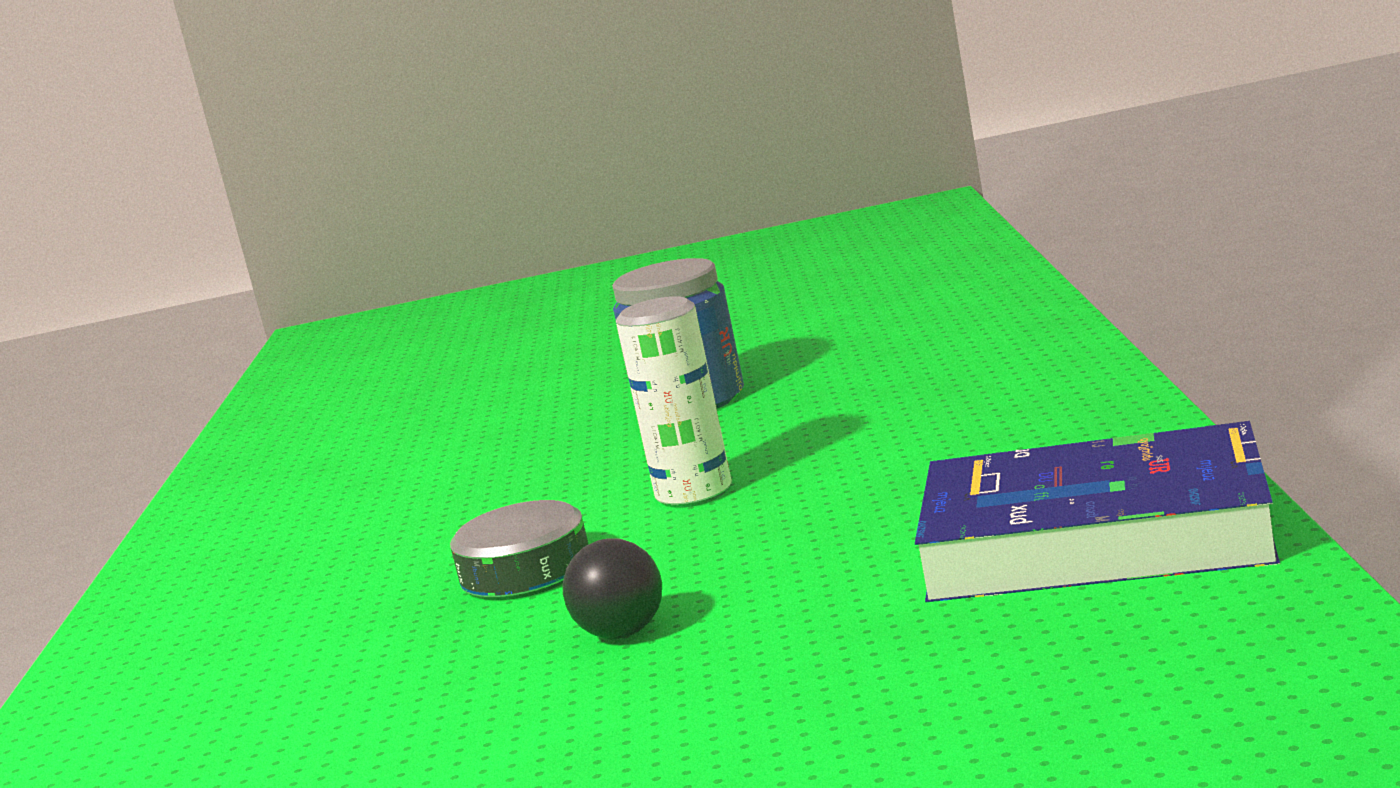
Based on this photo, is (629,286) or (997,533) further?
(629,286)

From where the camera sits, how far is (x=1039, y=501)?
1043mm

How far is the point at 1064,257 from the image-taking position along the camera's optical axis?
4140 millimetres

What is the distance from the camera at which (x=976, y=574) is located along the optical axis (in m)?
1.023

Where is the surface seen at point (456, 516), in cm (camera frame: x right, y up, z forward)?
(-17.3, -8.7, 133.4)

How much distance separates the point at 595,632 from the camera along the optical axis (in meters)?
1.053

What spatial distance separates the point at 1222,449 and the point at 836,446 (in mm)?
320

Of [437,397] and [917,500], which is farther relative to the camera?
[437,397]

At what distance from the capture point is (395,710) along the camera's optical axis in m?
1.037

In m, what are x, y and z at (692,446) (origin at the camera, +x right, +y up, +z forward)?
(-0.005, -0.035, 1.240)

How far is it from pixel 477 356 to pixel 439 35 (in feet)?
1.359

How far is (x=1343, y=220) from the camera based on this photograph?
13.016ft

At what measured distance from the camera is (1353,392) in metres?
2.978

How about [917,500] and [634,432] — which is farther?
[634,432]

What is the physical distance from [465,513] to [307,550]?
0.114 m

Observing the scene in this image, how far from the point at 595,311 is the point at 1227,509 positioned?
951 mm

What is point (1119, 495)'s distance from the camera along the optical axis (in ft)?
3.374
